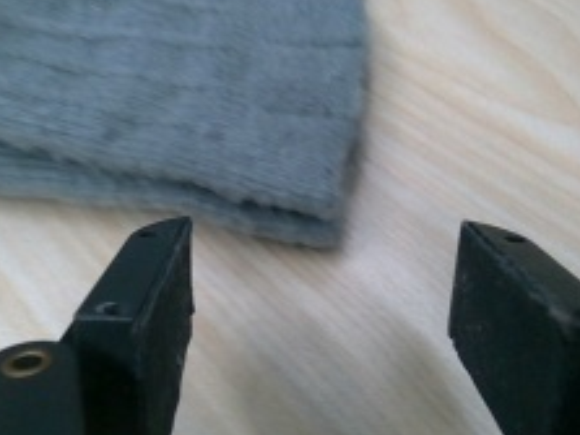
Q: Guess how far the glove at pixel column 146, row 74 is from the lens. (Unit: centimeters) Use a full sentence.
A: From the viewpoint of this photo, the glove at pixel column 146, row 74 is 14 cm away.
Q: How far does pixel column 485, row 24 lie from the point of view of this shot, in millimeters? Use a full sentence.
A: Looking through the camera, pixel column 485, row 24 is about 166 mm away.
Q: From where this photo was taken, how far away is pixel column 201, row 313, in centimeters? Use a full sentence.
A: The range from the camera to pixel column 201, row 313 is 13 cm.
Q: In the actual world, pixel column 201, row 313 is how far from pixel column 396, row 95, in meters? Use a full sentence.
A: Pixel column 201, row 313 and pixel column 396, row 95 sit about 0.08 m from each other.
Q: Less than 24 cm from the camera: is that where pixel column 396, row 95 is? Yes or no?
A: yes
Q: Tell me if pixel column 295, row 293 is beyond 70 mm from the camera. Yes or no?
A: yes
